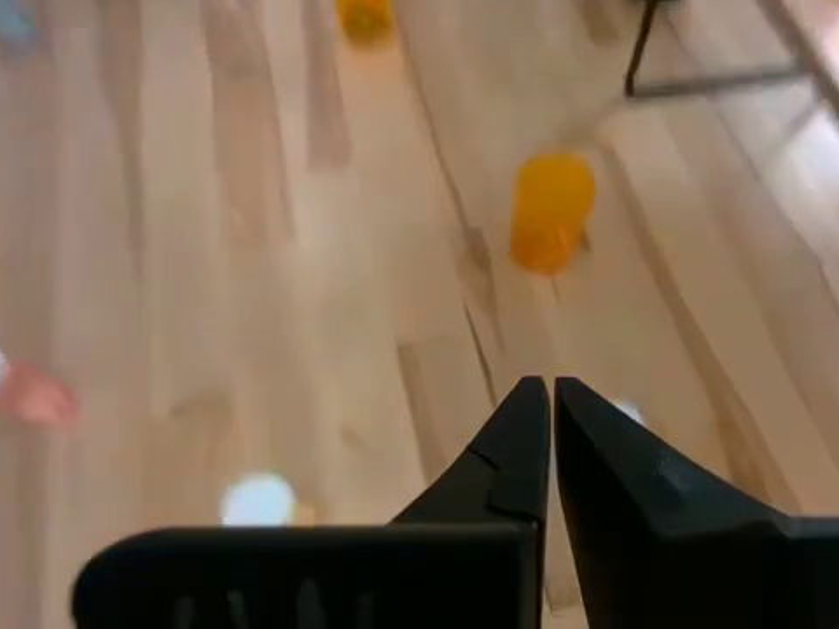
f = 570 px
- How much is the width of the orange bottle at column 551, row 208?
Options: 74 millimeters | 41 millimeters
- 41 millimeters
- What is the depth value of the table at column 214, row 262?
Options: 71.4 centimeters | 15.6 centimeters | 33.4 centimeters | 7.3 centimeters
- 33.4 centimeters
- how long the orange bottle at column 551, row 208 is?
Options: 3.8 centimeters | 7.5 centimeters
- 7.5 centimeters
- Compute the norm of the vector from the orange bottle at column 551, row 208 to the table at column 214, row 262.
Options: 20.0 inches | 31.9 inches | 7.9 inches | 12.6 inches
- 7.9 inches
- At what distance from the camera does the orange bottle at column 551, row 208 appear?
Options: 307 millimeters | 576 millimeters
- 307 millimeters
